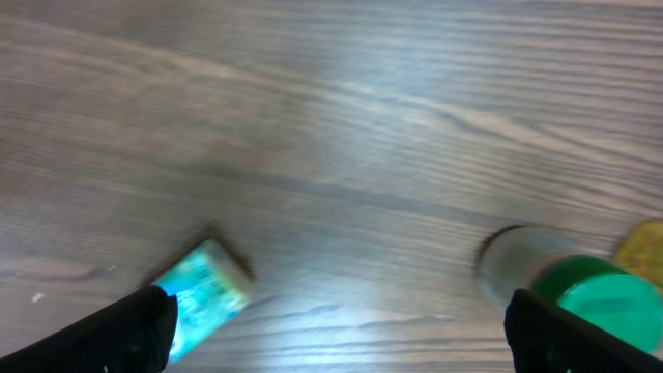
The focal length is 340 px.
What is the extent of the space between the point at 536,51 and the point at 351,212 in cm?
17.3

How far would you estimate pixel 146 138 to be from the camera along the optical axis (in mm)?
232

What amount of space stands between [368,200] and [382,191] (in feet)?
0.04

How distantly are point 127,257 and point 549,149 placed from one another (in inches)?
12.70

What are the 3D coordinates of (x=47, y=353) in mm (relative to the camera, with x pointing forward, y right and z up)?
(62, -53, -31)

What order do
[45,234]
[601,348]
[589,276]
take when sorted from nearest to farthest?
[601,348], [589,276], [45,234]

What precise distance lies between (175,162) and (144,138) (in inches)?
1.03

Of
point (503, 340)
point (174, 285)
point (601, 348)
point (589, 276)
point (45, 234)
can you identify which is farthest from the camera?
point (503, 340)

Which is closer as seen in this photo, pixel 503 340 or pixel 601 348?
pixel 601 348

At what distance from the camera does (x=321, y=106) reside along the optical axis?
234mm

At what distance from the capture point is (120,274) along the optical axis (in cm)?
25.0

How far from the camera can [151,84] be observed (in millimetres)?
225

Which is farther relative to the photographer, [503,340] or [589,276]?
[503,340]

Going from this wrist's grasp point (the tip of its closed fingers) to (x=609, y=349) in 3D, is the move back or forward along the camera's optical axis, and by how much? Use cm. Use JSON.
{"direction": "back", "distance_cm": 3.2}

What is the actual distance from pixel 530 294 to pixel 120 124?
0.832 feet

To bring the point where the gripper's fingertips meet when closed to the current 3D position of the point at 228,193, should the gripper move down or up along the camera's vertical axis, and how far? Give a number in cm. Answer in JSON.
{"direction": "up", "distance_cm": 3.0}

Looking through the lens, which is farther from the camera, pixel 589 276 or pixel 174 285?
pixel 174 285

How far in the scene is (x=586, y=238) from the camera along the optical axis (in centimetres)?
26.3

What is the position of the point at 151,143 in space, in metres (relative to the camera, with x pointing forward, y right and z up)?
(0.233, -0.126, 0.031)

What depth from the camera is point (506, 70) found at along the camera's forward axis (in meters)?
0.23

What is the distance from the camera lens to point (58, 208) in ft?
0.78

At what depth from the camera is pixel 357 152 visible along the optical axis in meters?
0.24

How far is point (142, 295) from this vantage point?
0.09 meters

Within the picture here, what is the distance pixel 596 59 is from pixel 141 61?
0.32 metres

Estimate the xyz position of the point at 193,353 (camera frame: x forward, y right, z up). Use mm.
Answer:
(267, -111, -133)

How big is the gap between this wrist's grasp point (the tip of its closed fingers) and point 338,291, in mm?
172

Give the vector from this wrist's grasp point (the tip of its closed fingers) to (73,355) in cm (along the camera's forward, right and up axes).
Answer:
(-3.0, -5.0, 0.1)
